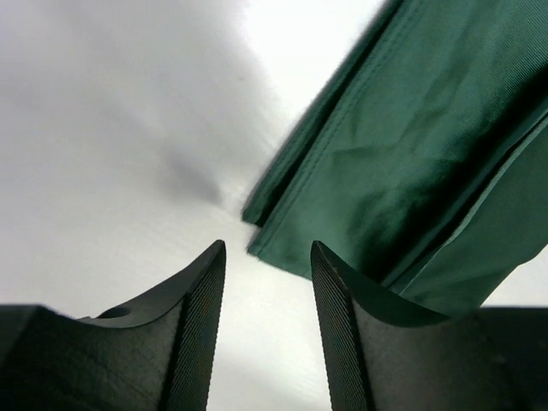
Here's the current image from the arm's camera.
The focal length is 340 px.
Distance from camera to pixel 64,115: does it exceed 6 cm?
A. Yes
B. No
A
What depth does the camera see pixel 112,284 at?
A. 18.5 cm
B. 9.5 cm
A
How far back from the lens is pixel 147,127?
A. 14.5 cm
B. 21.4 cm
A
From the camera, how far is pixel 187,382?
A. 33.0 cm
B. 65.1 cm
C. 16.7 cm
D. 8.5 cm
D
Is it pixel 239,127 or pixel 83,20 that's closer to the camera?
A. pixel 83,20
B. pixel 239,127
A
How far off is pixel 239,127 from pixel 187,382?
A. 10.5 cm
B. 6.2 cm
A
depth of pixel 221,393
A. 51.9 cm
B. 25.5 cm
B
